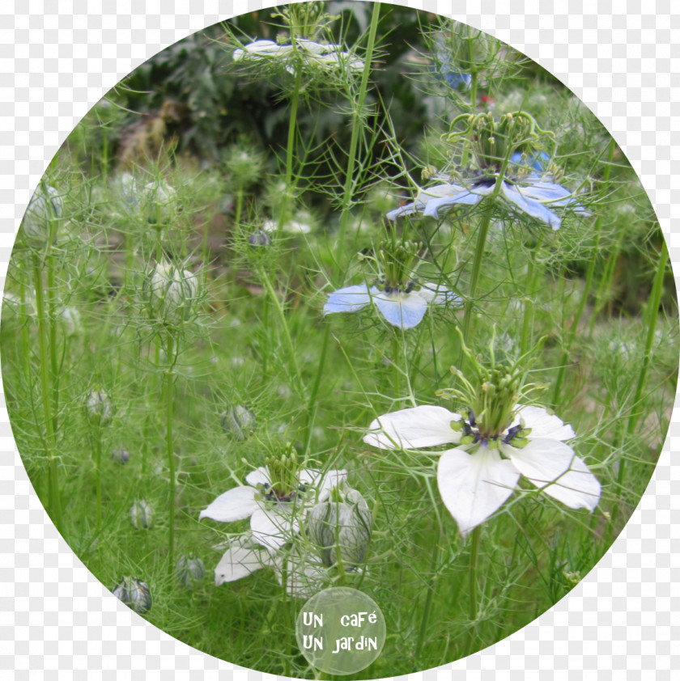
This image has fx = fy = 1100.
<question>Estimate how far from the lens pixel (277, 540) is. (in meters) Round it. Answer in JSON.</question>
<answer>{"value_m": 0.24}</answer>
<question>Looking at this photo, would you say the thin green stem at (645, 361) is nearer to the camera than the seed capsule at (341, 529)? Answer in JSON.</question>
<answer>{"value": false}</answer>
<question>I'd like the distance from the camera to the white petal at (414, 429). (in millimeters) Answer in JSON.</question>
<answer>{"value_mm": 219}</answer>
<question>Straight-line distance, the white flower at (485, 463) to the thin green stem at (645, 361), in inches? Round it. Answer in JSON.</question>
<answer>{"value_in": 4}</answer>
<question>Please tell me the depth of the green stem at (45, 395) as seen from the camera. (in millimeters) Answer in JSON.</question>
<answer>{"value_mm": 261}</answer>
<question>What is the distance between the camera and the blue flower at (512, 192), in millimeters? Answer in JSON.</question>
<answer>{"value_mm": 233}</answer>
